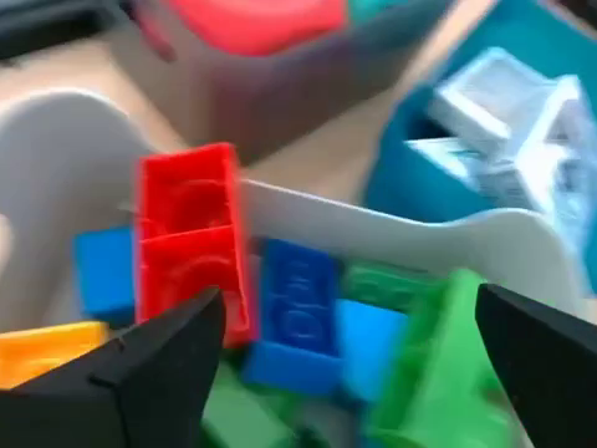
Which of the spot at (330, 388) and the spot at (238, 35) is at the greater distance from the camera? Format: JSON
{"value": "spot at (238, 35)"}
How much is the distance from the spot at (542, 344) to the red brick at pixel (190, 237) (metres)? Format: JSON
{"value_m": 0.097}
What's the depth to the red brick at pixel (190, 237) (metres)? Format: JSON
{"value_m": 0.126}
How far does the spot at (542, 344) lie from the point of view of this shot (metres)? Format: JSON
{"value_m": 0.078}
